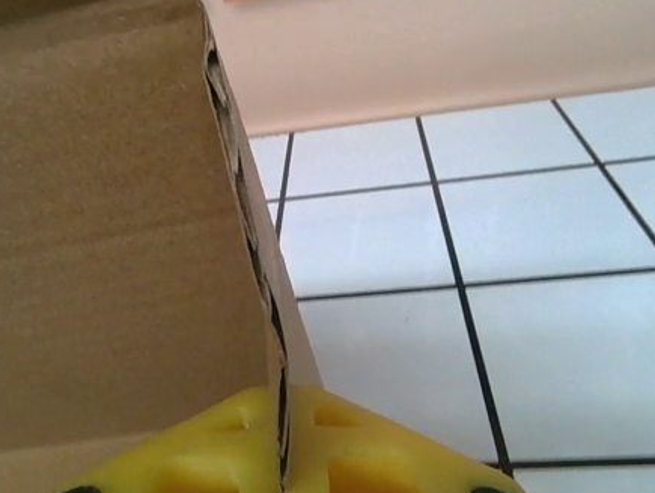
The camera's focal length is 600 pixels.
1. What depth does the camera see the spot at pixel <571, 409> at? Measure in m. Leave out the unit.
0.246
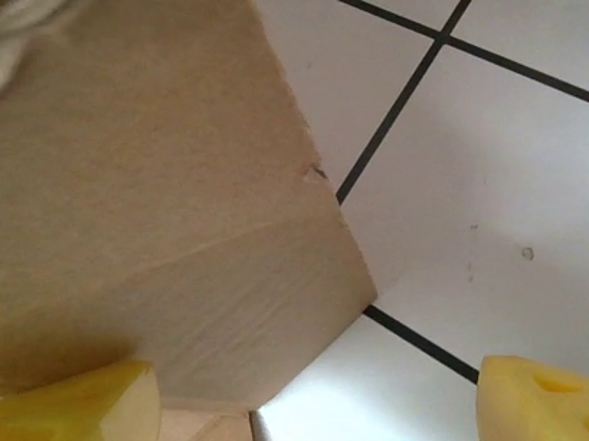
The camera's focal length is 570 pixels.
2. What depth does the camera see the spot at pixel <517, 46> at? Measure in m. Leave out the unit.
0.199
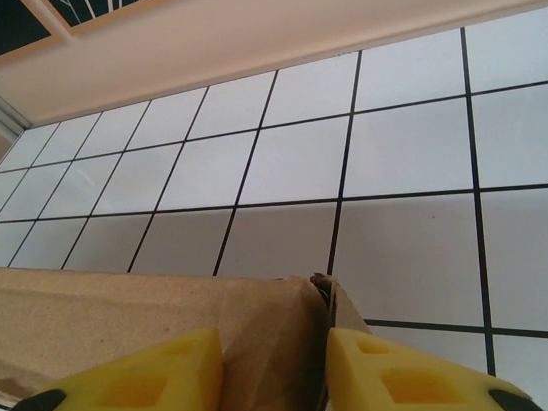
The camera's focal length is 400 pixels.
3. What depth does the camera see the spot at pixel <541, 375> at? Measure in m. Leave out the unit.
0.205
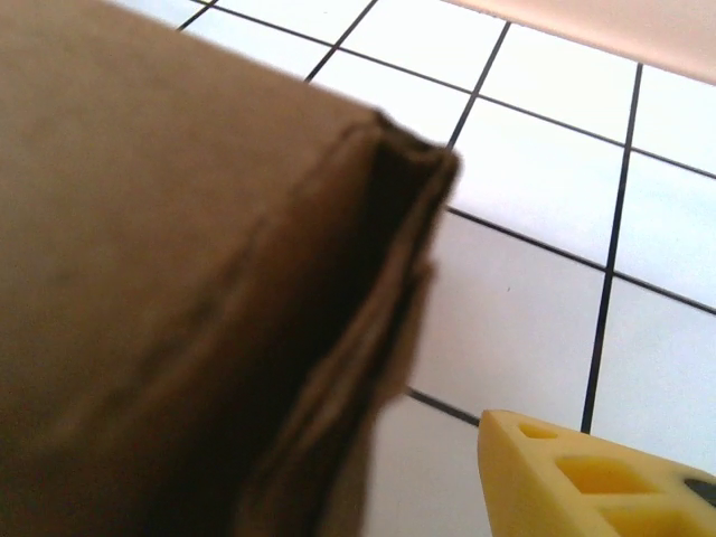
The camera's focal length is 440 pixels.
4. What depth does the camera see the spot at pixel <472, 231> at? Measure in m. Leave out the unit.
0.227
